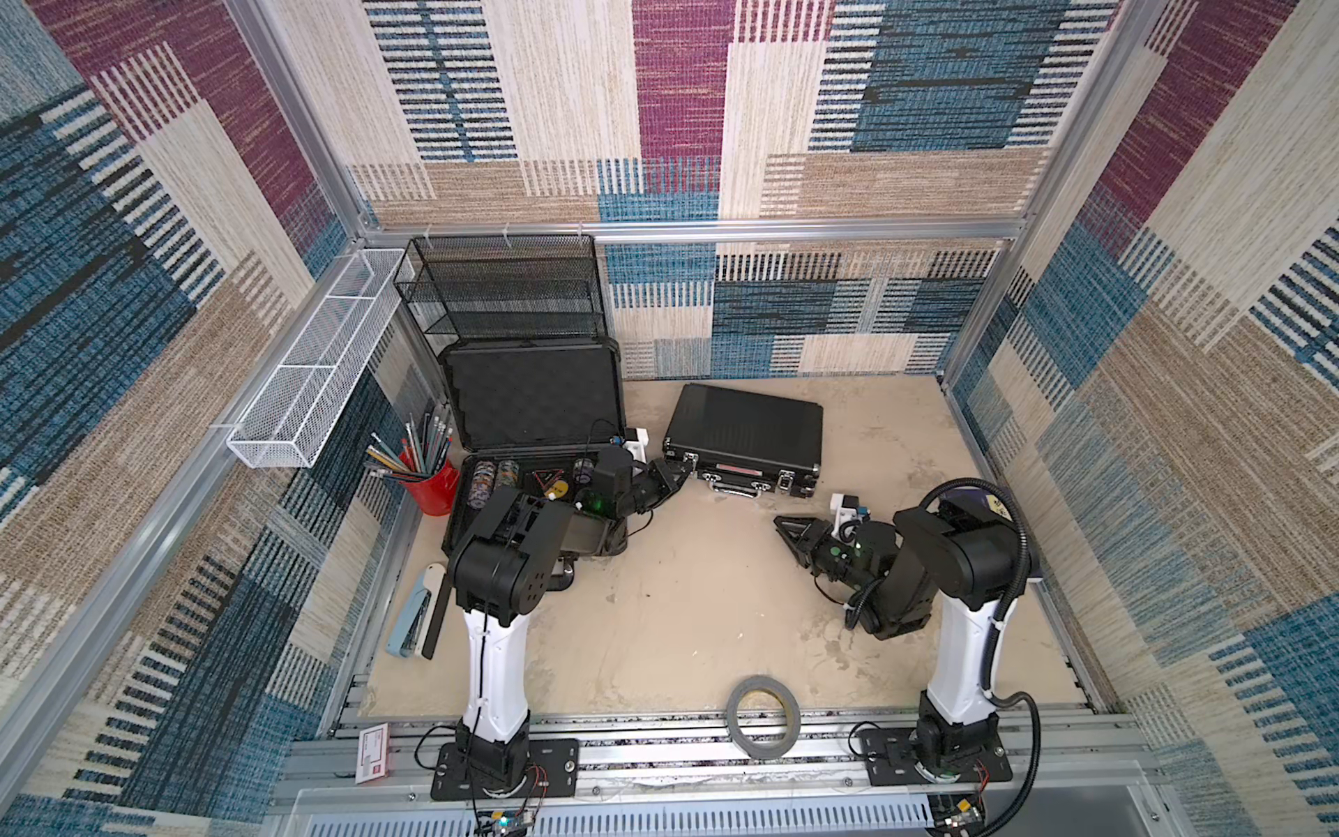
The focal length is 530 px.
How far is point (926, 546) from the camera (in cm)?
58.9
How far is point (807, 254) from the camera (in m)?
1.03
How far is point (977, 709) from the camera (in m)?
0.64
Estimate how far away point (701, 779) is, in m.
0.74
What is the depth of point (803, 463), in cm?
96.3
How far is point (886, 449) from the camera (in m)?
1.13
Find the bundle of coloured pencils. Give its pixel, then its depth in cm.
(418, 455), 97.7 cm
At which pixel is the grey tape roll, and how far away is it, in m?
(757, 683), 0.796 m
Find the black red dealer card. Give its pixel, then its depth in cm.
(545, 478), 104.4 cm
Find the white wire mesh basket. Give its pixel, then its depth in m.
(290, 423), 0.714 m
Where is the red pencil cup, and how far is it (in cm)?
(435, 492), 94.7 cm
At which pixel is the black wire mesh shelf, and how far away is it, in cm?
(469, 289), 106.9 cm
